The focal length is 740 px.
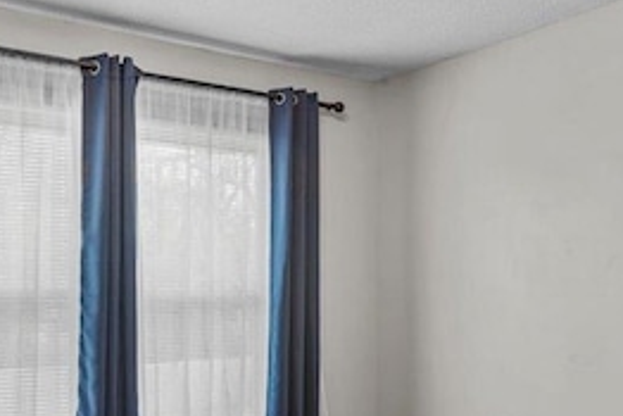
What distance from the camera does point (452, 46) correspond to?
3.83 meters

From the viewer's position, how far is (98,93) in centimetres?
331

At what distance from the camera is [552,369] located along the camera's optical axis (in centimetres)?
336

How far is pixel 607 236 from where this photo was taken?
3.19m

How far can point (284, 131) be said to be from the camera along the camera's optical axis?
3.92 m

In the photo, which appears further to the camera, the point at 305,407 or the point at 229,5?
the point at 305,407

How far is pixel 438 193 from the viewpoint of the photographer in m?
4.04

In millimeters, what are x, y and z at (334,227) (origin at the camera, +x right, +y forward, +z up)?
(123, 4226, -117)

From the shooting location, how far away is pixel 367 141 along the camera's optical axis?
4.41m

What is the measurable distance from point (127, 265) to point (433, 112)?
1872 millimetres

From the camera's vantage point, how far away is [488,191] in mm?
3771

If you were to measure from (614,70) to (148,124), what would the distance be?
208 cm

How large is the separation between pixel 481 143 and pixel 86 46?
1.98 metres

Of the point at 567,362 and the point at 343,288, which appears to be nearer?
the point at 567,362

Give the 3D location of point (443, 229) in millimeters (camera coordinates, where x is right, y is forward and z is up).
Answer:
(701, 4001, -124)

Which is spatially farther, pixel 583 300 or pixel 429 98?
pixel 429 98

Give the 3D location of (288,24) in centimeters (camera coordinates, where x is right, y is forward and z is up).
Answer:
(-11, 350, 84)

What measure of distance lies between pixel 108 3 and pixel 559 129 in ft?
6.80

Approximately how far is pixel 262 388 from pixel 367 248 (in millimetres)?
1079

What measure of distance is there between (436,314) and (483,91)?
1.19 m

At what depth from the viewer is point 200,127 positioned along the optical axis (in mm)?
3687
